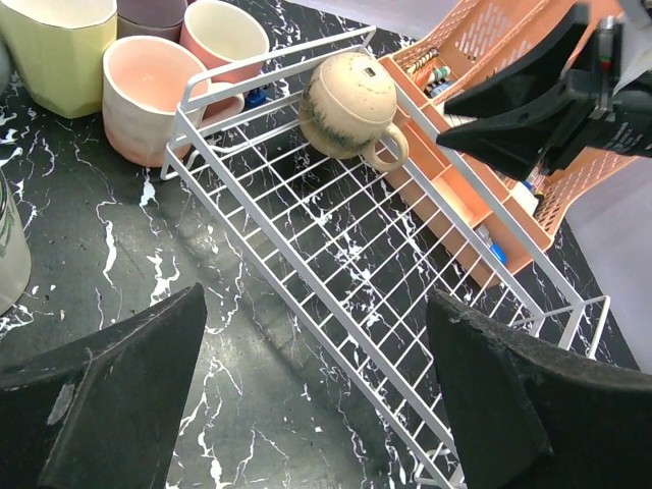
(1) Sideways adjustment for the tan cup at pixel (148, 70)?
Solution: left by 0.155 metres
